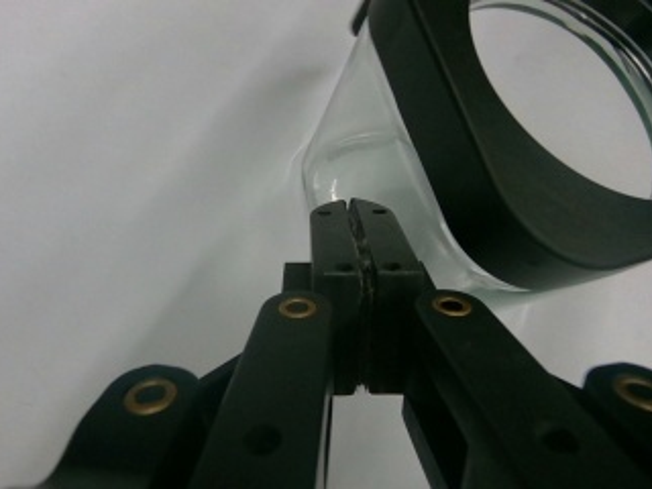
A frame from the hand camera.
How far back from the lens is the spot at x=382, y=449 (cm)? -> 13.1
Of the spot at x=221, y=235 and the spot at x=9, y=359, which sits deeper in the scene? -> spot at x=221, y=235
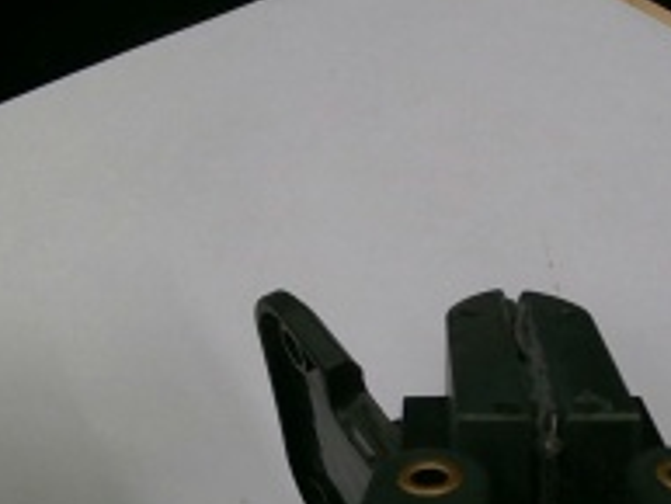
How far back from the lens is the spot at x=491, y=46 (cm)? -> 45.8
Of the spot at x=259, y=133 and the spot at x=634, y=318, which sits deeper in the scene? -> spot at x=259, y=133
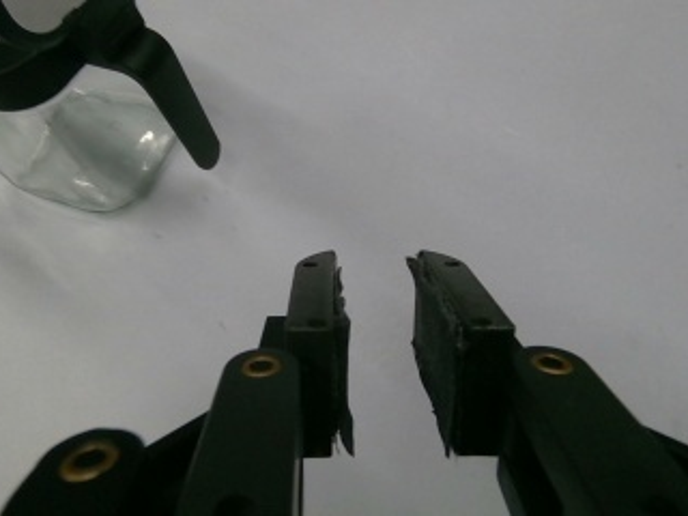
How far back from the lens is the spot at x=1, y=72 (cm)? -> 13.4
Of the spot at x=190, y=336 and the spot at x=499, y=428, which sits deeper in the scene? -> spot at x=190, y=336
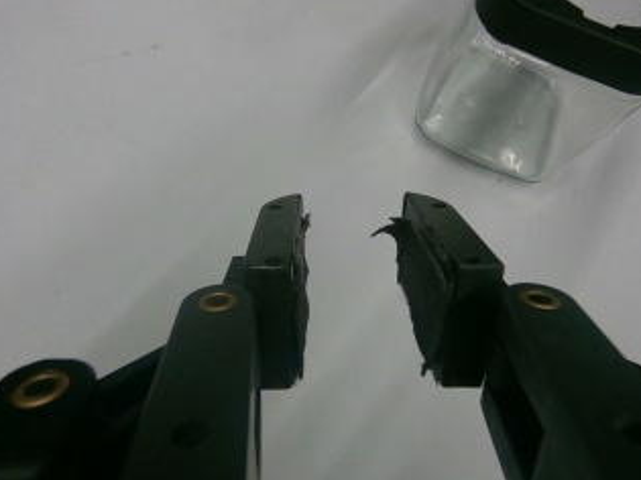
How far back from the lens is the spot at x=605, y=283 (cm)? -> 19.9
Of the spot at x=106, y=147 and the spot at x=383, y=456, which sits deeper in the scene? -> spot at x=106, y=147
